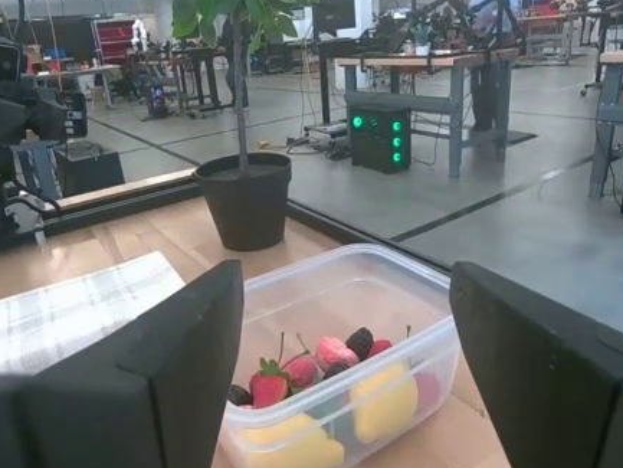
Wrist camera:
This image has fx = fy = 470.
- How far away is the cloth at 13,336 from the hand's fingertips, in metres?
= 0.412
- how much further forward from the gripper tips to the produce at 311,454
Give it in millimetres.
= 95
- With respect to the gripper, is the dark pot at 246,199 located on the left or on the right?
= left
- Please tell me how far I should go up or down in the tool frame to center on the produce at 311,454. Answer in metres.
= down: 0.156
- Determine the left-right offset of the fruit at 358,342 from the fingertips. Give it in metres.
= right: 0.038
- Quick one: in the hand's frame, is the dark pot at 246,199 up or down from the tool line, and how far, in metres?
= down: 0.121
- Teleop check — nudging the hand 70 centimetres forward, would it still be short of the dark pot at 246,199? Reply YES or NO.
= NO
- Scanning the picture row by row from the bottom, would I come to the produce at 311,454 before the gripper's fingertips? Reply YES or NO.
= YES
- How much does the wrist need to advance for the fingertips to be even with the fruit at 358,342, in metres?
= 0.213
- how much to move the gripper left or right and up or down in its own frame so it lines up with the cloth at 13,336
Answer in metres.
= left: 0.265 and down: 0.191
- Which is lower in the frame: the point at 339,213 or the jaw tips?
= the jaw tips
